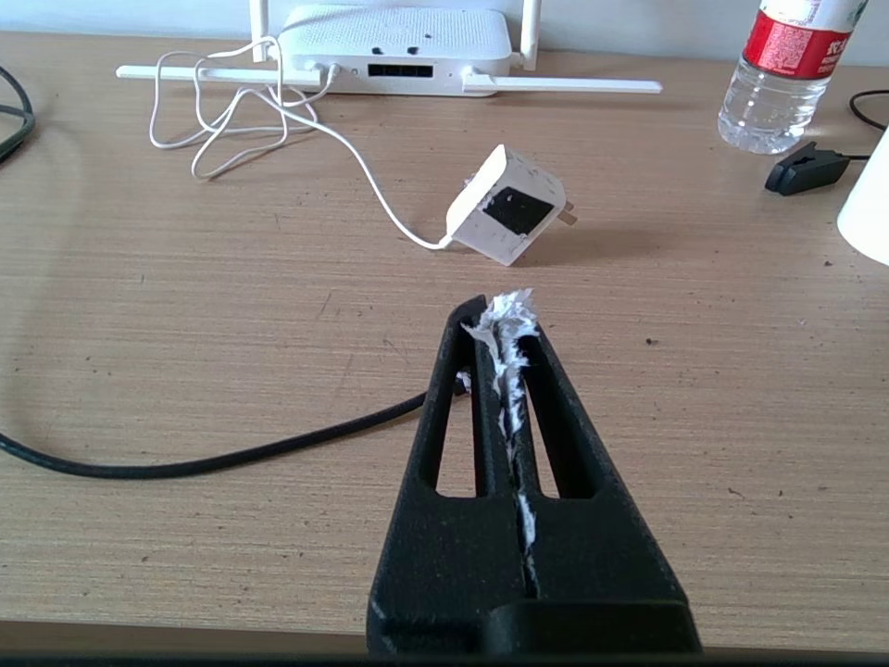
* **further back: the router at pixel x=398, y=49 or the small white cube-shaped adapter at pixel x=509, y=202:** the router
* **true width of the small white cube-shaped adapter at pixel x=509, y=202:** 5.0 centimeters
